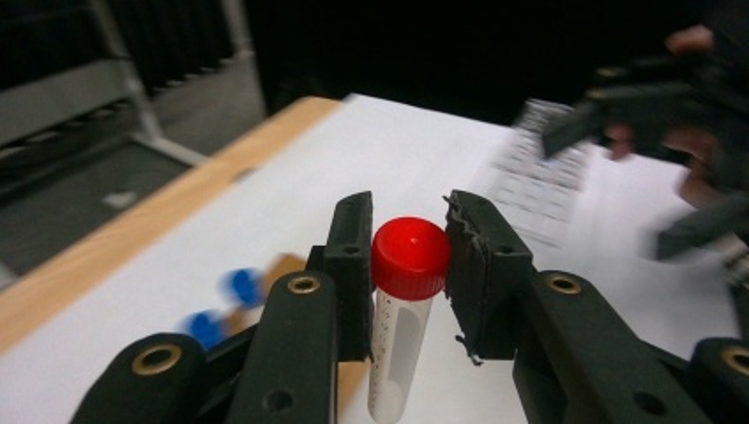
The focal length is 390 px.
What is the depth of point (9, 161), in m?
1.63
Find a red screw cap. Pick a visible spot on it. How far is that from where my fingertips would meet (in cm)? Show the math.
Where the fingertips would meet: pixel (407, 238), depth ~ 11.4 cm
Red screw cap: pixel (412, 242), depth ~ 9.2 cm
Forward = object depth - fingertip depth = 9.2 - 11.4 = -2.2 cm
Right of the fingertips ~ -0.1 cm
Down from the fingertips ~ 0.0 cm
Total distance = sqrt(forward**2 + right**2 + down**2) = sqrt((-2.2)**2 + (-0.1)**2 + 0.0**2) = 2.2 cm
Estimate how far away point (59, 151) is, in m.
1.70
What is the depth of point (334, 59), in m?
1.41
